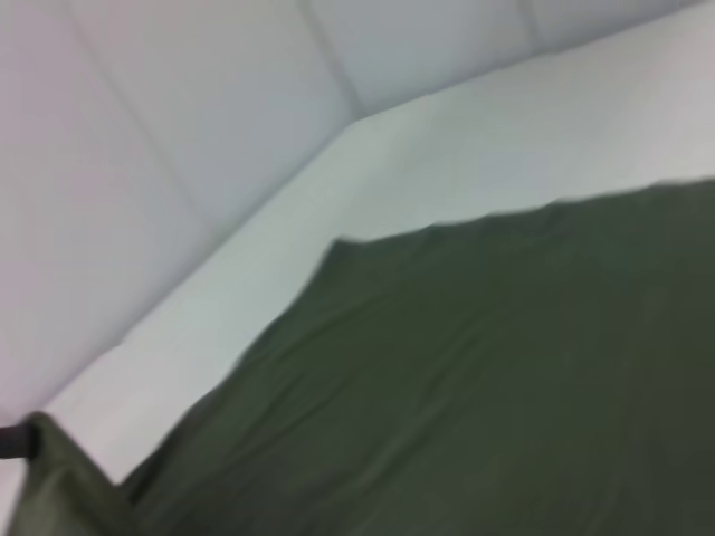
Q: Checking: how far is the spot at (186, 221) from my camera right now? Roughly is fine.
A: Estimated at 102 cm.
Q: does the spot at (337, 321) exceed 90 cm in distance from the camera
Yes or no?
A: No
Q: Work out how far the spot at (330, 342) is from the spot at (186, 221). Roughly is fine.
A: ~50 cm
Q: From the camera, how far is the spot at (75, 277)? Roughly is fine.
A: I'd say 91 cm.
